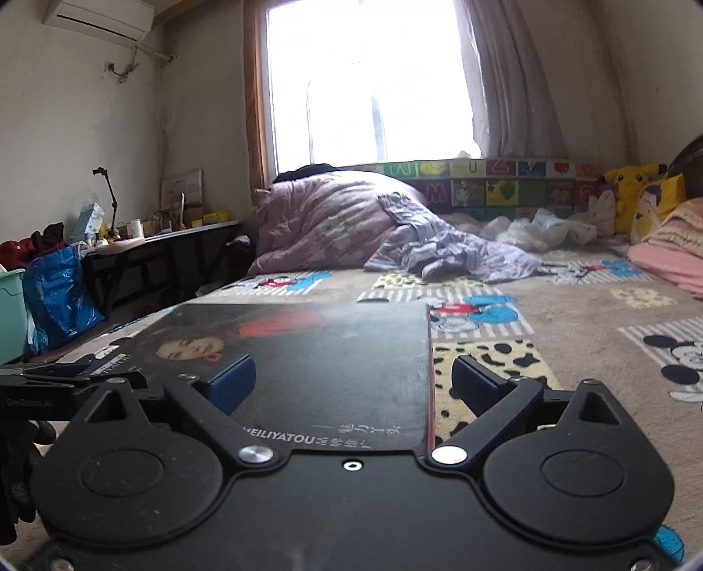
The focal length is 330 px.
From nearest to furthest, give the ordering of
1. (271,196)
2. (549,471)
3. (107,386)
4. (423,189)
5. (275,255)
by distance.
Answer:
(549,471), (107,386), (275,255), (271,196), (423,189)

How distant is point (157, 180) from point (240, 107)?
0.788 meters

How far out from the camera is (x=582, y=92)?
1269 millimetres

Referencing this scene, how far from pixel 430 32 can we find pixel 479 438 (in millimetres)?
2025

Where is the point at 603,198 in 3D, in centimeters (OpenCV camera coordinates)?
(126.1, -42.9, 125.7)

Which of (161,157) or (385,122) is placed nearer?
(385,122)

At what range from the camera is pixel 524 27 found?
120.2cm

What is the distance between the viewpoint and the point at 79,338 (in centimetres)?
91.3

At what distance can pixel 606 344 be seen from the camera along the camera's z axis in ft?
1.259

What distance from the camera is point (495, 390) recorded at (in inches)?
3.61

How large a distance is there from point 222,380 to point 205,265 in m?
2.108

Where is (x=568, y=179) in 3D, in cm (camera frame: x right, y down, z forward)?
(113.7, -55.1, 139.6)

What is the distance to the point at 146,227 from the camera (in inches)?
65.22

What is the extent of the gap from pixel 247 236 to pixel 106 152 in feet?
3.572

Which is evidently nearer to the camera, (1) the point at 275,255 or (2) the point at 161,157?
(1) the point at 275,255

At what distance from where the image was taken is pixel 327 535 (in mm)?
38

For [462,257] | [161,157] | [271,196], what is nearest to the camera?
[462,257]

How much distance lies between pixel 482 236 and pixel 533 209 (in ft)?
1.447

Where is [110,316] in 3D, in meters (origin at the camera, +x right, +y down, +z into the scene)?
(-1.104, 0.147, 1.181)

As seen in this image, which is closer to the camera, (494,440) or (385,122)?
(494,440)

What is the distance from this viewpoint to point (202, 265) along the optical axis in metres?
1.992

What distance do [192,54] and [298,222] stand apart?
5.686ft

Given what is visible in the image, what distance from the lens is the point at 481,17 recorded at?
1.202 metres
